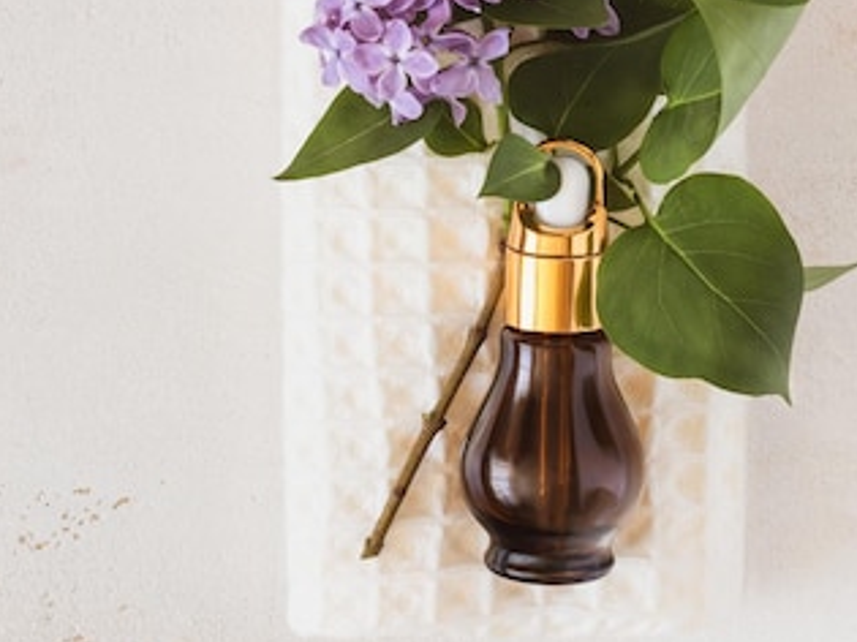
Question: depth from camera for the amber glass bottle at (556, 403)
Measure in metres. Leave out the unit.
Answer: 0.498

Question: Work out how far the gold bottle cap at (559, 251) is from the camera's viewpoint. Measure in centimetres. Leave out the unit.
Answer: 48.9

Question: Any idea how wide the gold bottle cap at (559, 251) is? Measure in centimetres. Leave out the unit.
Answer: 2.3

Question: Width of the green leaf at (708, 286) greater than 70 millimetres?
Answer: No.

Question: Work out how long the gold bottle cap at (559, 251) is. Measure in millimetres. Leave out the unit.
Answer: 44

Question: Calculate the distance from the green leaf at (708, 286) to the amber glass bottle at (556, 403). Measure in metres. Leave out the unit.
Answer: 0.047

